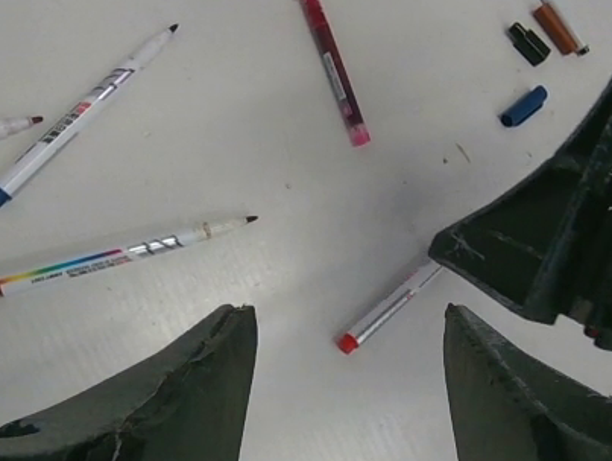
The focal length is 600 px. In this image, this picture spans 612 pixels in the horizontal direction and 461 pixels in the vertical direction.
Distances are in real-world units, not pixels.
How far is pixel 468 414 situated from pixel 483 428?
1.3 cm

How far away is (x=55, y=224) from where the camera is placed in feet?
0.99

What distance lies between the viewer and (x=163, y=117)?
1.080 feet

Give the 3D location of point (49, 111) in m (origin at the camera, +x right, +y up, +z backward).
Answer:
(-0.129, 0.060, -0.309)

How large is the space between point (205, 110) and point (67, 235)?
10.0cm

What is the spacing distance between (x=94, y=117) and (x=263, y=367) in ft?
0.52

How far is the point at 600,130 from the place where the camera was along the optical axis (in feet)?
0.71

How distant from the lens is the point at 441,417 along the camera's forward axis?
0.35 m

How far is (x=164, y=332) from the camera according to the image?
30.8 cm

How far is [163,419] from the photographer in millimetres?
80

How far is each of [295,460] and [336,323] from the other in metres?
0.08

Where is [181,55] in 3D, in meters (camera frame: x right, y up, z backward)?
(-0.069, 0.097, -0.339)

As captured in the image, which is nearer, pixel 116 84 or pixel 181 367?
pixel 181 367

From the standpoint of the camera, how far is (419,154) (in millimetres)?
381

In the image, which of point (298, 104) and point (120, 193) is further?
point (298, 104)

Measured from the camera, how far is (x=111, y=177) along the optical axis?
314mm

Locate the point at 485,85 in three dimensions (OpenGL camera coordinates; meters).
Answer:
(0.125, 0.101, -0.410)

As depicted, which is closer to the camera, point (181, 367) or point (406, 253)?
point (181, 367)

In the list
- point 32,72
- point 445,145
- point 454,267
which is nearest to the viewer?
point 454,267

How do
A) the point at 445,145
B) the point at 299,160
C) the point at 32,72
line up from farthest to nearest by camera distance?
the point at 445,145
the point at 299,160
the point at 32,72

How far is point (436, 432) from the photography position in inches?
13.74

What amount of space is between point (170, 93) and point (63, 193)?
0.08 meters

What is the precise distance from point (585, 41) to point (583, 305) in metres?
0.32
